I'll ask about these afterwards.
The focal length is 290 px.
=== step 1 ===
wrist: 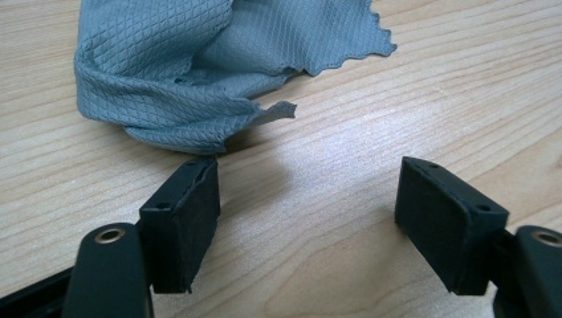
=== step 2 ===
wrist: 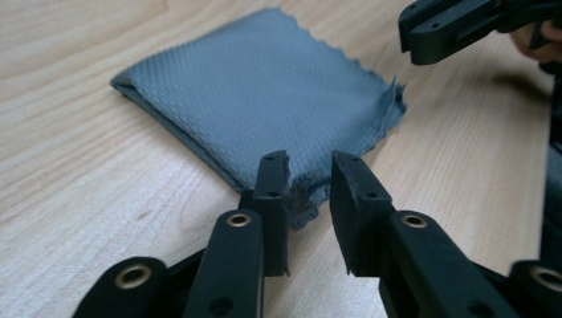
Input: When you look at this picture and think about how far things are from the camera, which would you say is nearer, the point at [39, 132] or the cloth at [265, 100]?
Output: point at [39, 132]
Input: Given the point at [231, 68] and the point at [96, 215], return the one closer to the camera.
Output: point at [96, 215]
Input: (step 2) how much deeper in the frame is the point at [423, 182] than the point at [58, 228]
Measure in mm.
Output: 50
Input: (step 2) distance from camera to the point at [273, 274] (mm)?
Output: 77
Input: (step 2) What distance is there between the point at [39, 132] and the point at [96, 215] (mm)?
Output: 48
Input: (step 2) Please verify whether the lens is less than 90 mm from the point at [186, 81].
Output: No.
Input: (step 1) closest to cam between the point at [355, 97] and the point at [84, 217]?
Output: point at [84, 217]
